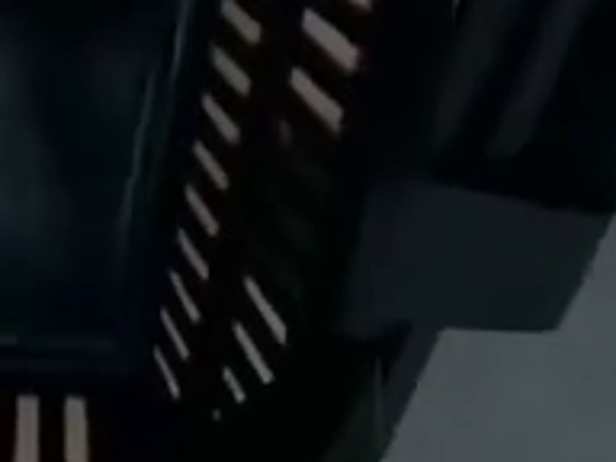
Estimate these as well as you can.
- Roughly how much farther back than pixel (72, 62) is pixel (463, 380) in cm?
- 111.2 centimeters
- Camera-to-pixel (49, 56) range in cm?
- 16.5 centimeters
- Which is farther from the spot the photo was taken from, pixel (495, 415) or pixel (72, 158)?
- Pixel (495, 415)
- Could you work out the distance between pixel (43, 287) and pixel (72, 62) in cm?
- 4.0 centimeters
